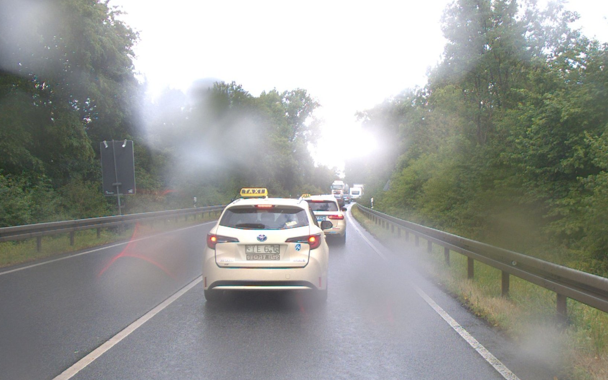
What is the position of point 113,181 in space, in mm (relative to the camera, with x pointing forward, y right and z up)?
(23554, -7397, 315)

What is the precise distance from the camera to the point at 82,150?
22.9 metres

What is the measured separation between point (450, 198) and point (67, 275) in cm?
1983

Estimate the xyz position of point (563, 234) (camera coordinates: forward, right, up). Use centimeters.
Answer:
(1492, 657, -109)

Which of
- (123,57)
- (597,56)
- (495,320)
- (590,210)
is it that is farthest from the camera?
(123,57)

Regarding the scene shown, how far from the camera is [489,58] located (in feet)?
67.3

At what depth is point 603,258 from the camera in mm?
12321

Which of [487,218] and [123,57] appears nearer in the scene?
[487,218]

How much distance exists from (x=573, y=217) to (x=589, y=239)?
7.79 ft

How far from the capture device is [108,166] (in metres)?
23.5

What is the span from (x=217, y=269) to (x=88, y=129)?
2218 cm

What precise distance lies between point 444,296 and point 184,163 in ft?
121

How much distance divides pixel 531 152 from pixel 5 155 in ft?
54.6

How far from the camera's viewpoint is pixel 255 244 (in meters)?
7.67

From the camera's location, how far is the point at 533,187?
16.6 meters

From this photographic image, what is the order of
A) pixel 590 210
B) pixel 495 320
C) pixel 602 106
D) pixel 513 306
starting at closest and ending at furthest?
pixel 495 320 → pixel 513 306 → pixel 590 210 → pixel 602 106

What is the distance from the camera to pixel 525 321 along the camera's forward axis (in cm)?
663

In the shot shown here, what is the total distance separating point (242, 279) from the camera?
767 cm

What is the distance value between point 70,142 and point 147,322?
16.8 metres

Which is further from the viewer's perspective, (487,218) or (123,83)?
(123,83)

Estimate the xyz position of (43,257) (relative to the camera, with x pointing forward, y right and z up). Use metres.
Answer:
(14.43, -6.19, -1.52)

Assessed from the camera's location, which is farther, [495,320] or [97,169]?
[97,169]

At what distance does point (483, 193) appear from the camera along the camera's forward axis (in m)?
21.5
